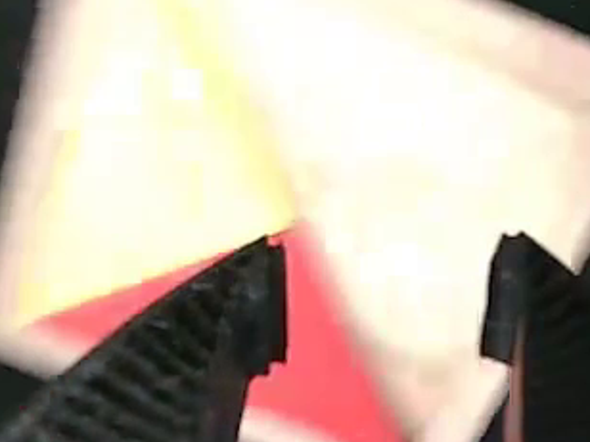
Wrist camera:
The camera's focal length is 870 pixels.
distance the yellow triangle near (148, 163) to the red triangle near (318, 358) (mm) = 61
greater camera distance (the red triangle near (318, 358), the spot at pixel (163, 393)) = red triangle near (318, 358)
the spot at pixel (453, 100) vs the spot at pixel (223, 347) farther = spot at pixel (453, 100)
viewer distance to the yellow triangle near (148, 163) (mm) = 195
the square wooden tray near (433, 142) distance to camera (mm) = 186
